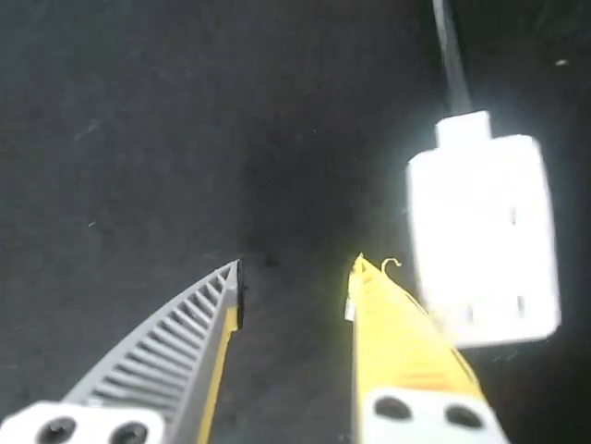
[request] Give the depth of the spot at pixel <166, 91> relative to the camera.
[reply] 12.1 centimetres.
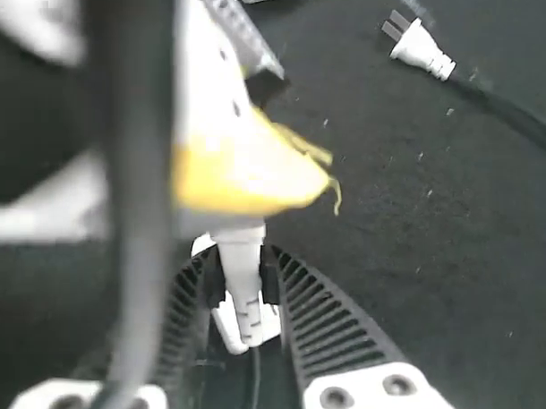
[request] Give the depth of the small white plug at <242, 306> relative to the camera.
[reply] 12.9 centimetres.
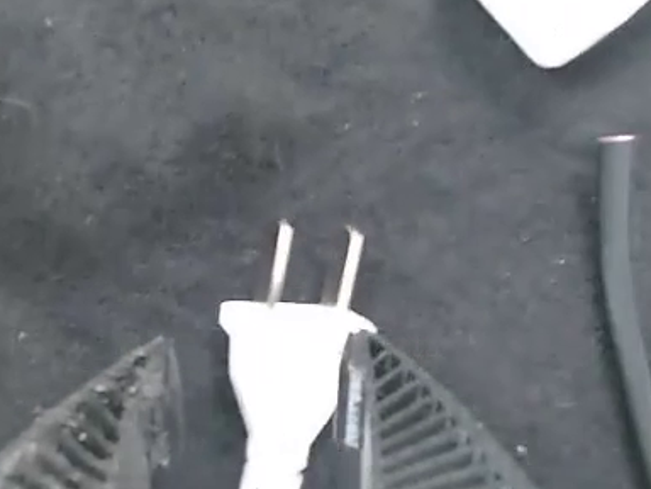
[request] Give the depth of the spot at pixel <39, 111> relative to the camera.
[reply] 13.6 centimetres.
